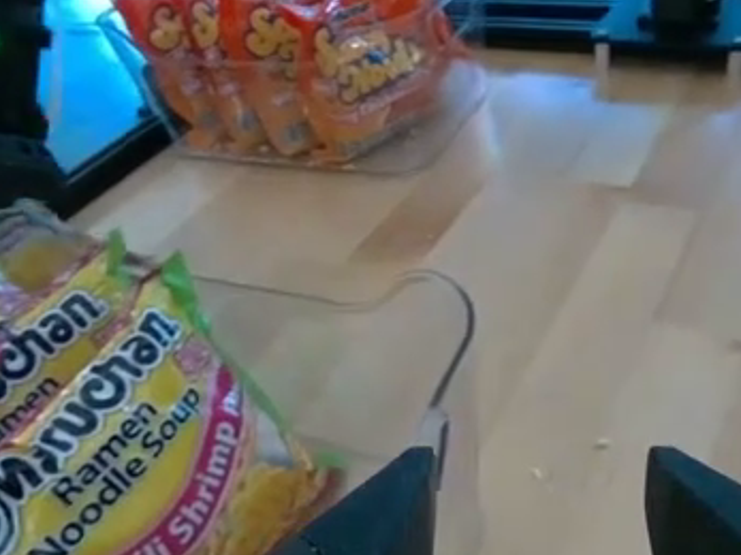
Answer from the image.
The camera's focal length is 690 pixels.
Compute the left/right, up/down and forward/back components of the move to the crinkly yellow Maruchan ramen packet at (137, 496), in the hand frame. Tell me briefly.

Estimate: 112 mm to the left, 56 mm down and 83 mm forward.

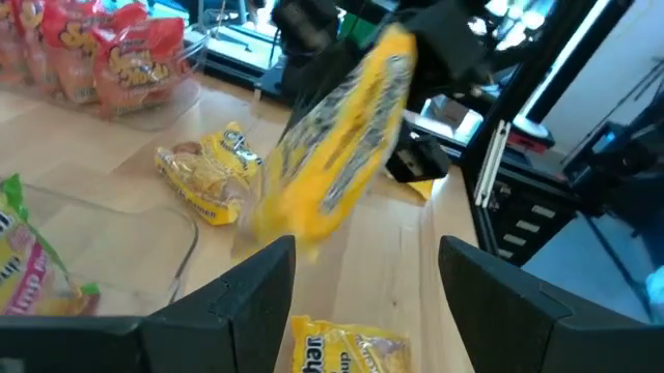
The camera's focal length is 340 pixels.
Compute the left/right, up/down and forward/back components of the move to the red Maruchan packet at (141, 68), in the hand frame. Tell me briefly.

Estimate: 262 mm to the left, 56 mm up and 361 mm forward.

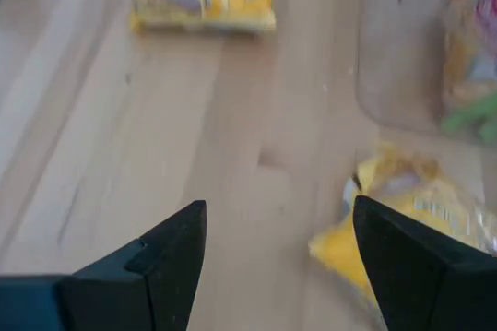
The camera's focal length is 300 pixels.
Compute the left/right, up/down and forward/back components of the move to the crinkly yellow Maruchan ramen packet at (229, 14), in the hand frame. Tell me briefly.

Estimate: 25 mm to the left, 84 mm up and 162 mm forward.

